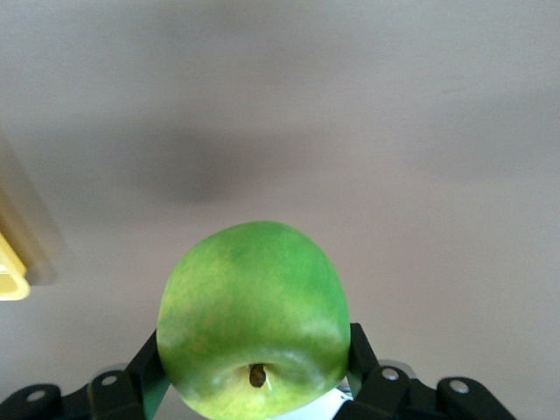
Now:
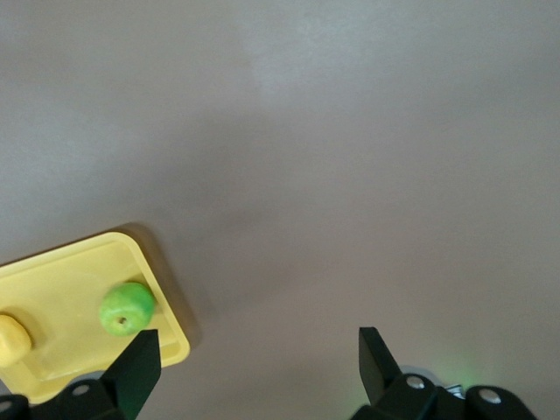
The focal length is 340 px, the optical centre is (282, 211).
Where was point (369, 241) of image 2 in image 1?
[286, 222]
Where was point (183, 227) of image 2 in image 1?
[10, 134]
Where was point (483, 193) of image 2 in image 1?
[466, 202]
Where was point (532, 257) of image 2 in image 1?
[495, 293]
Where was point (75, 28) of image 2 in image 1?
out of view
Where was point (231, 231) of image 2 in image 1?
[86, 158]
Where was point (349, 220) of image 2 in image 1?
[263, 187]
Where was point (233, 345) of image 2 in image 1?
[96, 292]
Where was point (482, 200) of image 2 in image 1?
[461, 210]
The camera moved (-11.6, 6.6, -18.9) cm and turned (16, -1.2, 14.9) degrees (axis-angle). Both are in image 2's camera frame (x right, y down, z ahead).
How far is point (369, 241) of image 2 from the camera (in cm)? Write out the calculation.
Same point in image 1: (286, 222)
Lens distortion: small
With the camera's turn undone = (286, 222) rotated by (-16, 1.2, -14.9) degrees = (309, 317)
Disparity in y = 317 − 241 = 76 px
Pixels from centre = 317 − 211 = 106 px
Depth = (focal length × move down − pixels from centre × move ahead) / disparity = (340 × 6.6 − 106 × (-18.9)) / 76 = (2244 − (-2003.4)) / 76 = 4247.4 / 76 = 55.9 cm
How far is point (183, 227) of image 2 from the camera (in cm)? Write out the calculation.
Same point in image 1: (10, 134)
Lens distortion: small
With the camera's turn undone = (10, 134) rotated by (-16, 1.2, -14.9) degrees = (22, 300)
Disparity in x = 22 − 183 = -161 px
Pixels from centre = 22 − 282 = -260 px
Depth = (focal length × move right − pixels from centre × move ahead) / disparity = (340 × (-11.6) − (-260) × (-18.9)) / (-161) = (-3944 − 4914) / (-161) = -8858 / (-161) = 55.0 cm
